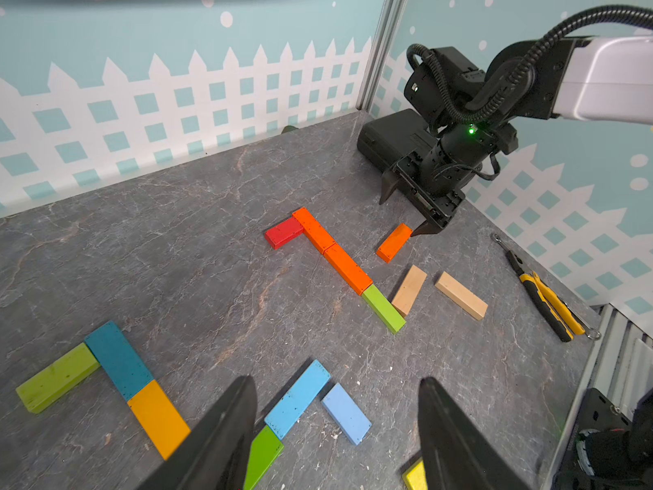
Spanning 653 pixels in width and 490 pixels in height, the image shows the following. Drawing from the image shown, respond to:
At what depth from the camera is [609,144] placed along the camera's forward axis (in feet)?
1.458

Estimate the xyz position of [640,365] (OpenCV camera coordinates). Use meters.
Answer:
(0.557, 0.200, 0.472)

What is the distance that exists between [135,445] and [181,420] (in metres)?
0.048

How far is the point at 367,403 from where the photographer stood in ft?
1.174

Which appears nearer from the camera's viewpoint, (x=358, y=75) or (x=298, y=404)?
(x=298, y=404)

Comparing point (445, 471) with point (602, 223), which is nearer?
point (445, 471)

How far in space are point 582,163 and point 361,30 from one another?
21.25 inches

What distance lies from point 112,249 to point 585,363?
770 millimetres

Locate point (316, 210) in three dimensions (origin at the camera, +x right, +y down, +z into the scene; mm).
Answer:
(-17, -63, 522)

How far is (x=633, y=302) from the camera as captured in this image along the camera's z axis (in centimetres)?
51.3

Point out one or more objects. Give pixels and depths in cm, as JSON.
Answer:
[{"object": "blue blocks", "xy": [297, 399], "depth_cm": 33.2}, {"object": "teal block", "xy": [117, 360], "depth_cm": 31.7}]

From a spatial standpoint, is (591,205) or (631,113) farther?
(591,205)

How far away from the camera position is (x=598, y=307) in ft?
1.825

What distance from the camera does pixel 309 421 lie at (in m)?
0.334

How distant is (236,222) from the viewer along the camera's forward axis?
1.534 feet

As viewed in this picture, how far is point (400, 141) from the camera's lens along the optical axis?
0.597 meters

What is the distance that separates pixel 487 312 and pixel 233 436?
502 mm

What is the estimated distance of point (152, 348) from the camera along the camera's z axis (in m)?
0.344
